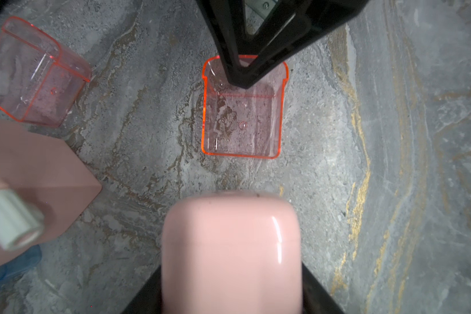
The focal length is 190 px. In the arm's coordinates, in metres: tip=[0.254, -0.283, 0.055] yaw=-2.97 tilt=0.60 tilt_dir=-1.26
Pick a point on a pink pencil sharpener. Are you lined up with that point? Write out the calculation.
Pink pencil sharpener: at (231, 231)
Where the gripper would land if lowered vertically: (234, 270)
Offset right in the picture ≈ 0.002 m
Offset up in the picture ≈ 0.024 m
Picture right, in the arm's axes = (cos(yaw), sin(yaw)) = (cos(-2.97), sin(-2.97)) = (-0.985, -0.171)
Picture up, in the arm's axes = (-sin(yaw), cos(yaw)) = (0.171, -0.985)
Move = offset right × picture right + offset up × picture up = 0.002 × (-0.985, -0.171) + 0.024 × (0.171, -0.985) = (0.002, -0.024) m
Goal = tip + move = (0.254, -0.283) + (0.002, -0.024) = (0.256, -0.307) m
Length of the move = √(0.002² + (-0.024)²) = 0.024 m
Lined up (within 0.02 m)? 0.024 ≥ 0.02, so no
